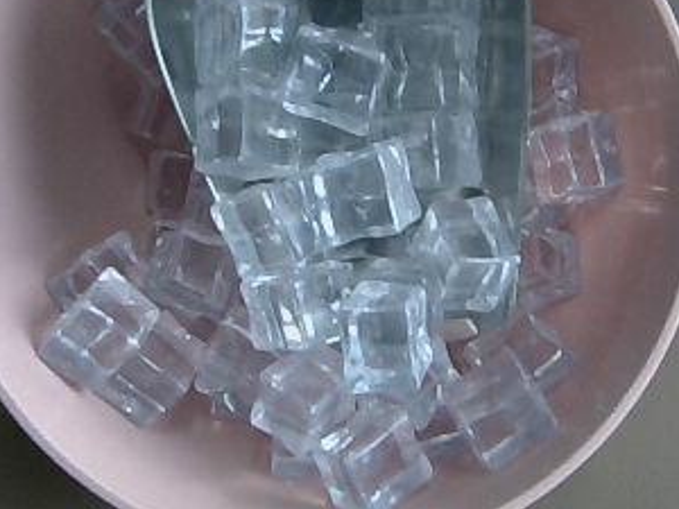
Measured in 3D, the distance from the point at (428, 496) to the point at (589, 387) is 54 mm.
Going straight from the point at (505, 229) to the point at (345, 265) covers 44 mm.
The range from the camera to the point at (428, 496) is 288 mm.
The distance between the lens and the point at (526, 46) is 268 mm.
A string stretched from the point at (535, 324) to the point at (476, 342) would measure 21 mm.
